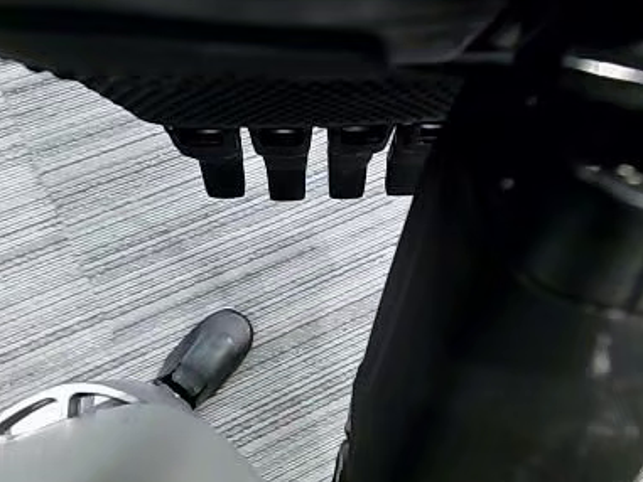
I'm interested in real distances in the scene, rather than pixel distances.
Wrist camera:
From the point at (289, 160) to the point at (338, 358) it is 18.7 inches.
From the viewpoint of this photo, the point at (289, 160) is 6.5 inches away.
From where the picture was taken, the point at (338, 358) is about 24.0 inches away.
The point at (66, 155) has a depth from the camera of 23.6 inches.
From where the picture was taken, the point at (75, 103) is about 23.9 inches away.
